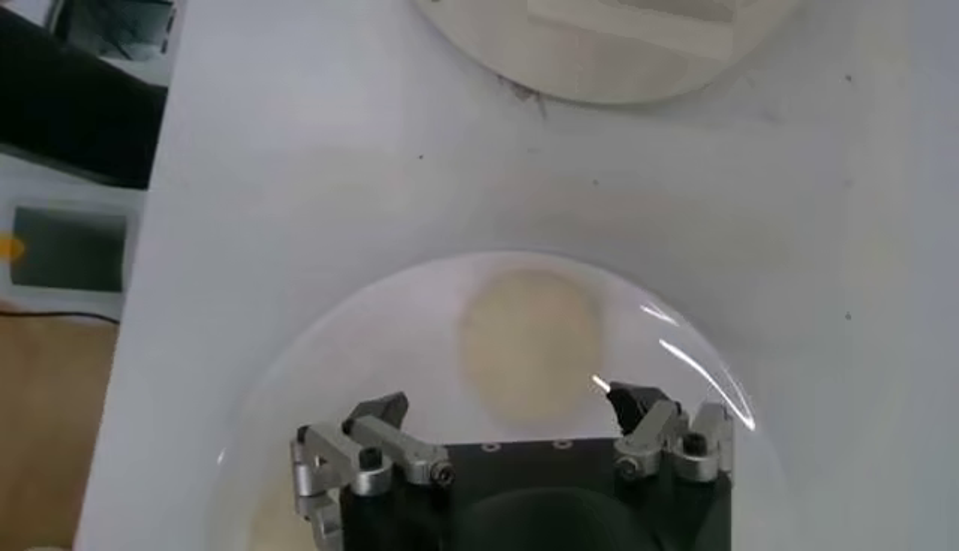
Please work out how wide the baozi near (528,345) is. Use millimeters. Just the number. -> 88
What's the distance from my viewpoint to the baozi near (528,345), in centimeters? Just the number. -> 29.6
